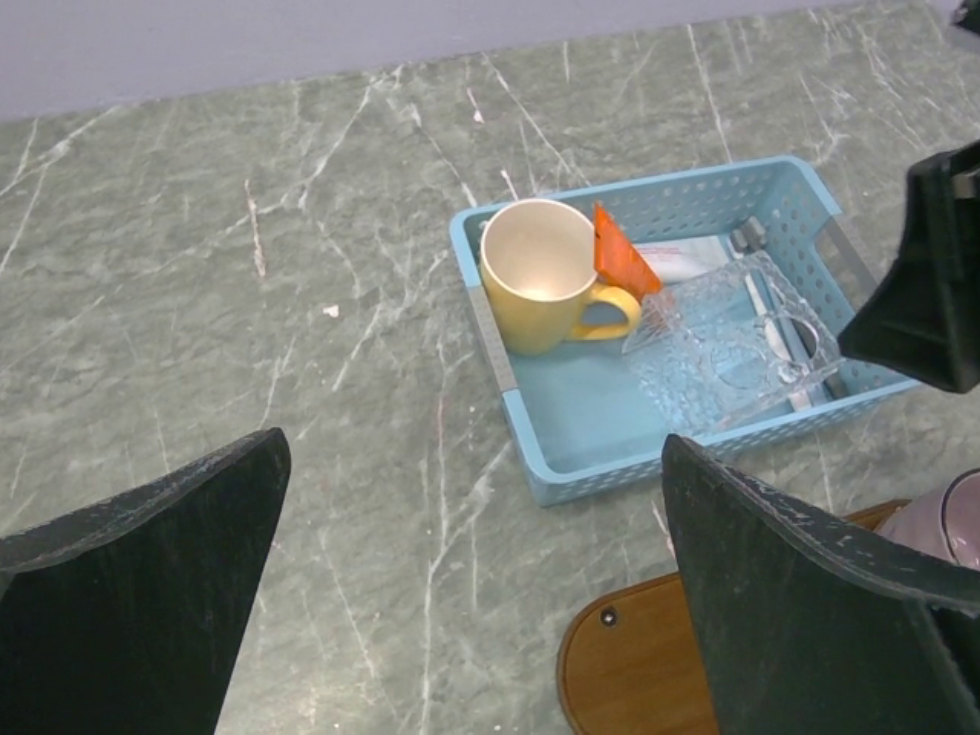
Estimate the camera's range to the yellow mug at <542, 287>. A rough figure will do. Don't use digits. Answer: forty-five centimetres
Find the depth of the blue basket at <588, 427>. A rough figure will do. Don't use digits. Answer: forty-nine centimetres
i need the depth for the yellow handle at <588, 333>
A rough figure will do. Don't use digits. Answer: forty-eight centimetres
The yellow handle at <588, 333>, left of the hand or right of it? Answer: right
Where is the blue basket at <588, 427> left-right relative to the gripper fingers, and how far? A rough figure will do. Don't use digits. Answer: right seven centimetres
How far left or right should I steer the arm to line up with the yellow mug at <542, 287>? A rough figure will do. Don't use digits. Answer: right three centimetres
